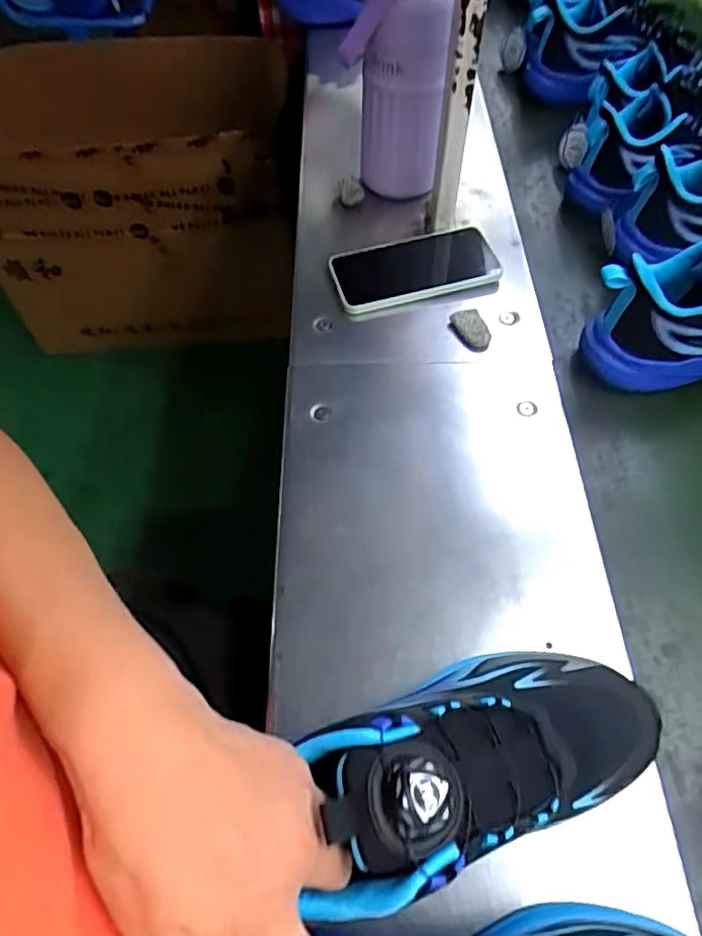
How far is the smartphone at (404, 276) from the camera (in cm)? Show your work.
Edges: (335, 289), (492, 252)
Actual size across the line of sight ≈ 15.8 cm
Apparent size = √((492 − 335)² + (289 − 252)²) = 161 px
Focal length ≈ 590 px
Depth = focal length × actual size ÷ apparent size = 590 × 15.8 ÷ 161 = 57.9 cm
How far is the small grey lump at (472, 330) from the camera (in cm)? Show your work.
Edges: (457, 311), (484, 351)
Actual size across the line of sight ≈ 4.4 cm
Apparent size = √((484 − 457)² + (351 − 311)²) = 48 px
Depth = focal length × actual size ÷ apparent size = 590 × 4.4 ÷ 48 = 54.1 cm
